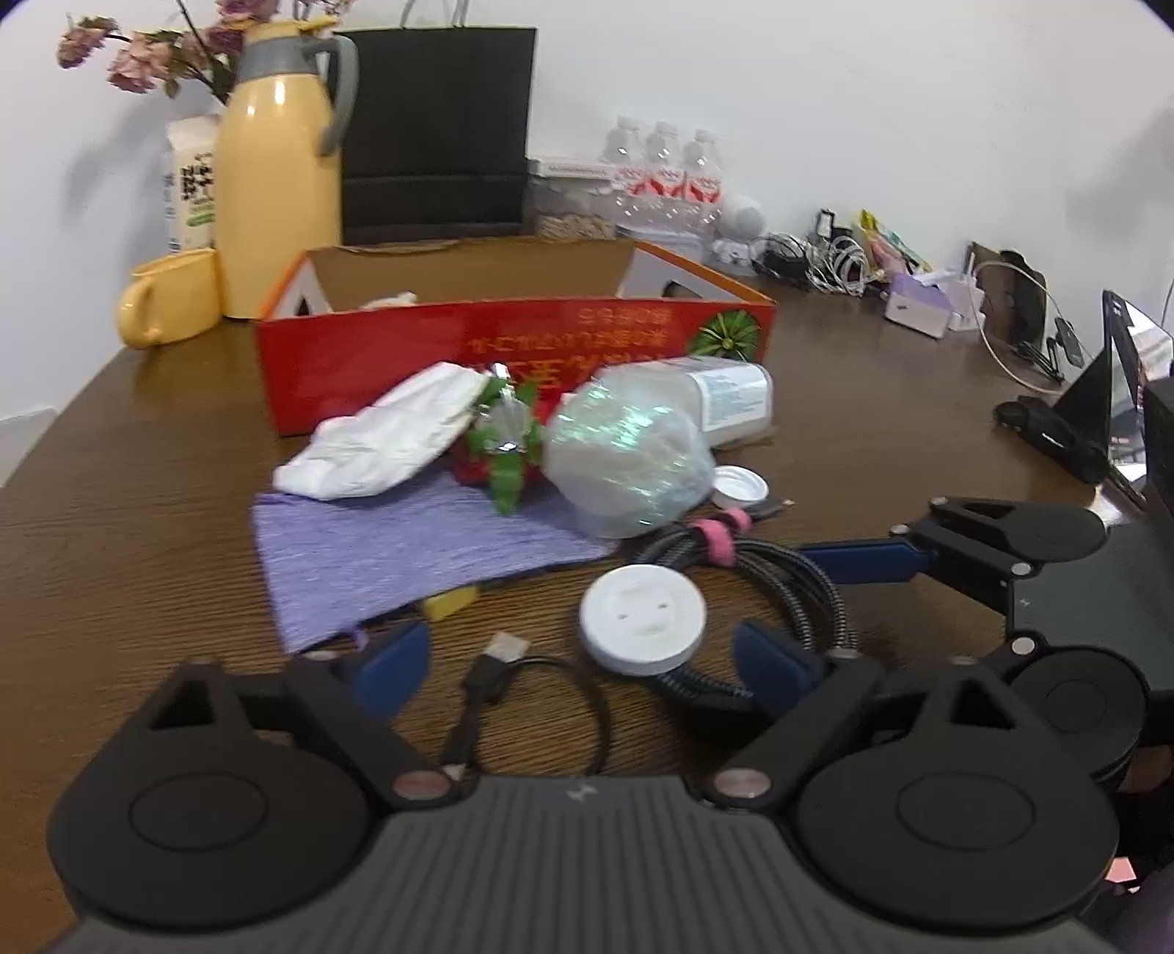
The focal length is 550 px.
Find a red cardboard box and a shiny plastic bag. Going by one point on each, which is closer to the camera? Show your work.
Red cardboard box: at (548, 310), depth ≈ 28.9 cm
Shiny plastic bag: at (629, 459), depth ≈ 20.9 cm
Depths: 20.9 < 28.9
Closer: shiny plastic bag
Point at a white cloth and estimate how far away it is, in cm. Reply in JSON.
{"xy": [360, 455], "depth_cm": 22.4}
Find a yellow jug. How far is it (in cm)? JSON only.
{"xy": [279, 187], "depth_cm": 39.3}
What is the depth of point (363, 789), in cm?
6.1
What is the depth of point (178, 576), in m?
0.186
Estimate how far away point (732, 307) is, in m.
0.329
